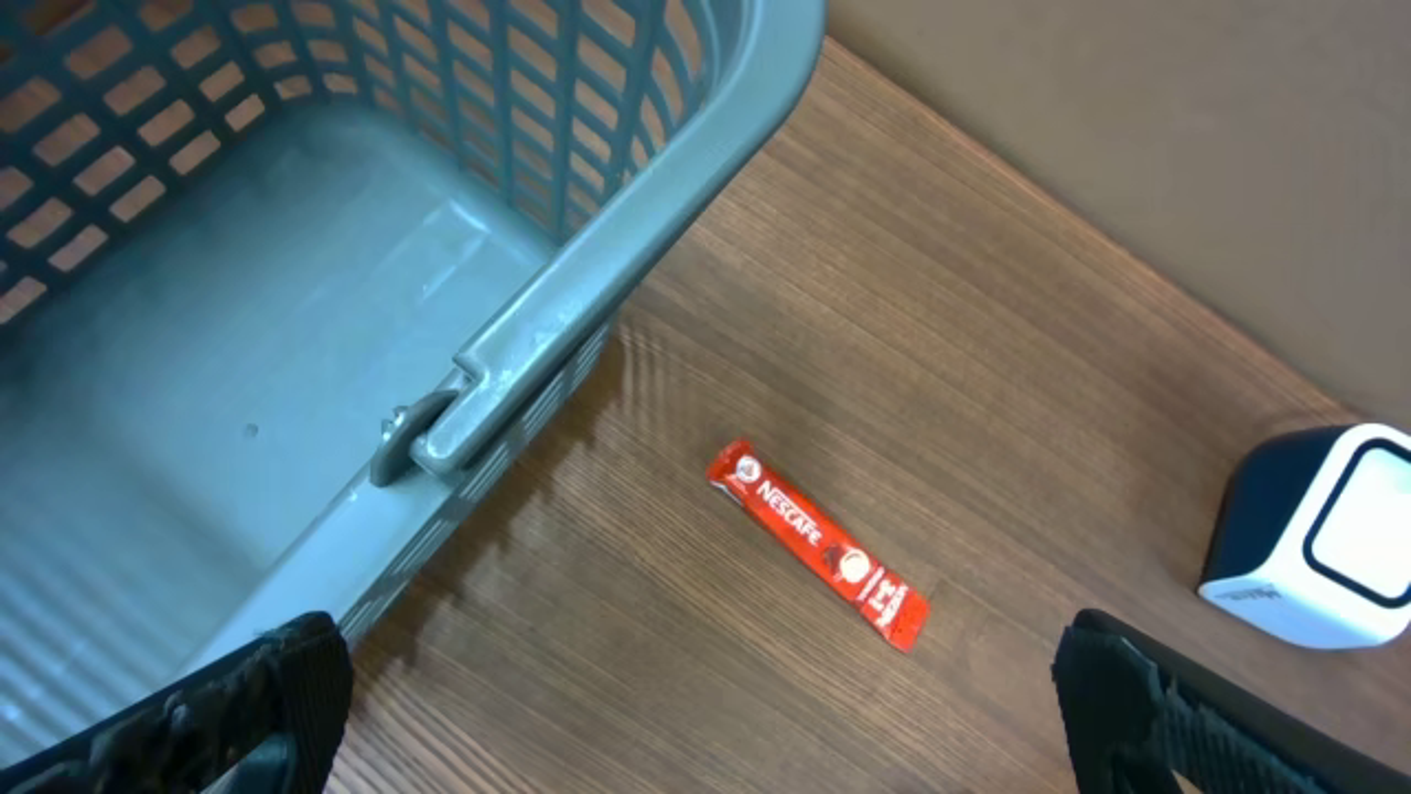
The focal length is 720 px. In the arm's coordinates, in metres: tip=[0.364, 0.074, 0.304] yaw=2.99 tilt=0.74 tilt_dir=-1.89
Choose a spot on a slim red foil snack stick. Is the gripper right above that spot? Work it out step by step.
Slim red foil snack stick: pixel (894, 607)
Going straight down, the gripper lands at: (614, 611)
Offset right in the image ≈ 0.162 m
Offset up in the image ≈ 0.004 m
Image right, in the arm's axes = (cos(yaw), sin(yaw)) = (cos(2.99), sin(2.99)) = (-0.989, 0.151)
Image up, in the arm's axes = (-sin(yaw), cos(yaw)) = (-0.151, -0.989)
Move = offset right · image right + offset up · image up = 0.162 · (-0.989, 0.151) + 0.004 · (-0.151, -0.989) = (-0.161, 0.021) m
Goal = tip + move = (0.364, 0.074) + (-0.161, 0.021) = (0.203, 0.095) m
Length of the move = √((-0.161)² + 0.021²) = 0.162 m
Lined up (within 0.02 m)? 0.162 ≥ 0.02, so no
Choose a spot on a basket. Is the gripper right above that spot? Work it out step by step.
Basket: pixel (349, 197)
Going straight down, the gripper lands at: (614, 611)
Offset right in the image ≈ -0.165 m
Offset up in the image ≈ 0.231 m
Image right, in the arm's axes = (cos(yaw), sin(yaw)) = (cos(2.99), sin(2.99)) = (-0.989, 0.151)
Image up, in the arm's axes = (-sin(yaw), cos(yaw)) = (-0.151, -0.989)
Move = offset right · image right + offset up · image up = -0.165 · (-0.989, 0.151) + 0.231 · (-0.151, -0.989) = (0.128, -0.253) m
Goal = tip + move = (0.364, 0.074) + (0.128, -0.253) = (0.492, -0.179) m
Length of the move = √(0.128² + (-0.253)²) = 0.284 m
Lined up (within 0.02 m)? 0.284 ≥ 0.02, so no
